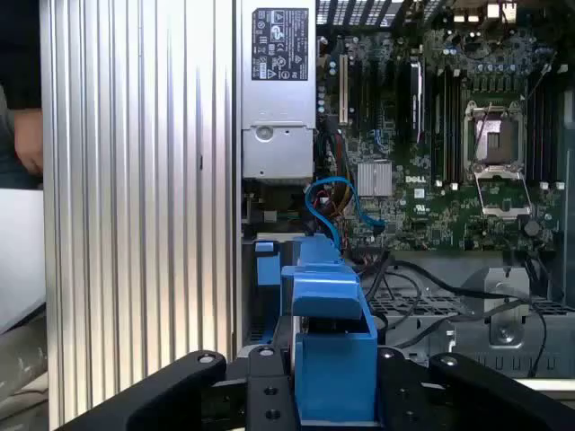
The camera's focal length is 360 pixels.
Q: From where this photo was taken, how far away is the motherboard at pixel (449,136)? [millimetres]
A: 448
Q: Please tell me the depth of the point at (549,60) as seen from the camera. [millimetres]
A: 453
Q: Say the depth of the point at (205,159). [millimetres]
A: 476
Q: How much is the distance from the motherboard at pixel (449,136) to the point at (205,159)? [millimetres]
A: 318
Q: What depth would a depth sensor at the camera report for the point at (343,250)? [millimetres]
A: 464
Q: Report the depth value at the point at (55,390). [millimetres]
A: 485
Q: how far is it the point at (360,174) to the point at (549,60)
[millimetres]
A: 285
